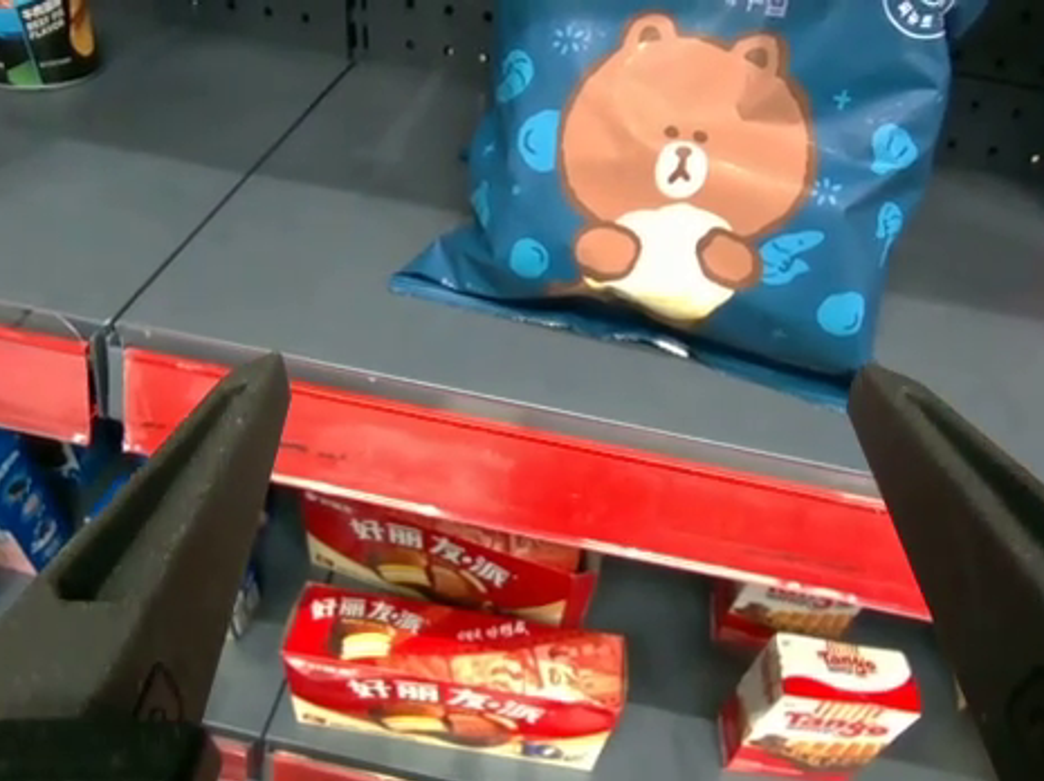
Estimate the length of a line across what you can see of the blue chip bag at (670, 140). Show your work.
Physical span ≈ 16.1 cm
Edges: (494, 95), (914, 203)
Span in pixels = √((914 - 494)² + (203 - 95)²) = 434 px
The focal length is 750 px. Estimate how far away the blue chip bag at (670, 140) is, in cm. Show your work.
Depth = focal length × physical span / span in pixels = 750 × 16.1 / 434 = 27.8 cm
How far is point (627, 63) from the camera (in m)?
0.26
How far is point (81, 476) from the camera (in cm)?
68.2
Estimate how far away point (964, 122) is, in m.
0.45
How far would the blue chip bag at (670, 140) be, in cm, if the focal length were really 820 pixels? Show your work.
Depth = focal length × physical span / span in pixels = 820 × 16.1 / 434 = 30.4 cm
